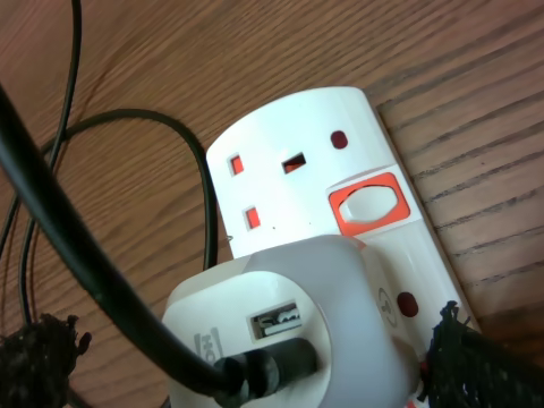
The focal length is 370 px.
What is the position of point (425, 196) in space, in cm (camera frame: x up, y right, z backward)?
(0.3, 5.3, -13.0)

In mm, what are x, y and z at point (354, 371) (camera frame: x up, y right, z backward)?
(-35, 17, -78)

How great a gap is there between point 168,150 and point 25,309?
0.154m

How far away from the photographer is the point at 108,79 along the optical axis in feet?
0.770

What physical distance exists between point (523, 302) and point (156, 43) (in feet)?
0.708

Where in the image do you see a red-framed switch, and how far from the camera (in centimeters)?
(370, 206), 11.5 centimeters

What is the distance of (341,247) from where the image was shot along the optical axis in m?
0.089

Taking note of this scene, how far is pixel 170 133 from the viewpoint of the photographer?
199mm

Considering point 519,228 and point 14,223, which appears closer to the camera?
point 519,228

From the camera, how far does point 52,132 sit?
261 millimetres

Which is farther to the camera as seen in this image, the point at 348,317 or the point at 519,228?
the point at 519,228

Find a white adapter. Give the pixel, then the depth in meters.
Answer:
(270, 330), 0.089 meters

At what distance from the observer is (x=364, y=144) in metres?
0.120

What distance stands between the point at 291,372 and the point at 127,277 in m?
0.154

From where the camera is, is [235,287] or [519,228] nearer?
[235,287]

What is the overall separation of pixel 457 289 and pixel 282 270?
0.180 ft

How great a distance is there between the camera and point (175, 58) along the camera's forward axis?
0.672 ft

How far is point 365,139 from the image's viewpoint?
120mm

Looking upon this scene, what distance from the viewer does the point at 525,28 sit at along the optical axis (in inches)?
4.80
